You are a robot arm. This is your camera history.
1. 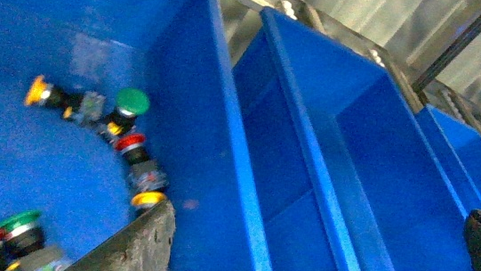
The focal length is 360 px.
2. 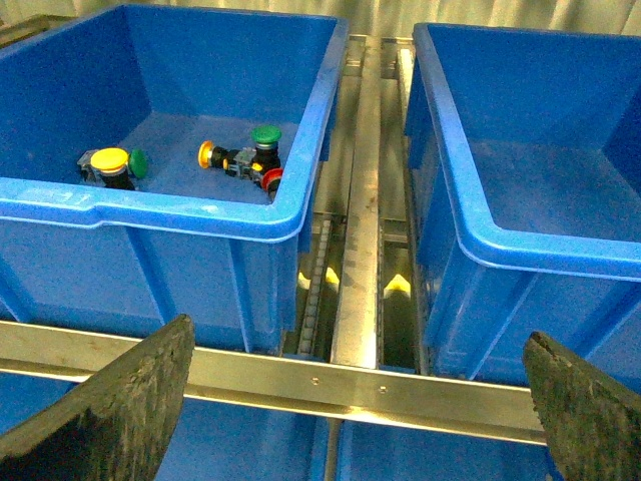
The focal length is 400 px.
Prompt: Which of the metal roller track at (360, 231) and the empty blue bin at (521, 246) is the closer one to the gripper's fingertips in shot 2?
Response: the empty blue bin

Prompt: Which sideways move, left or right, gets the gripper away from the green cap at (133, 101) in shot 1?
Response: right

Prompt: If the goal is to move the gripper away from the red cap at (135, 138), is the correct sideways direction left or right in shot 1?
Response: right

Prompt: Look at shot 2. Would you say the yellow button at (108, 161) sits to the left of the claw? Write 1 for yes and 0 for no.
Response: 1

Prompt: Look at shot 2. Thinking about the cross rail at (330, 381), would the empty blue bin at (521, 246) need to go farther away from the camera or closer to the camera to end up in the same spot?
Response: farther

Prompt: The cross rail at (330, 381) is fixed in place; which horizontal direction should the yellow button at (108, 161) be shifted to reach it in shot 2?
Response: right

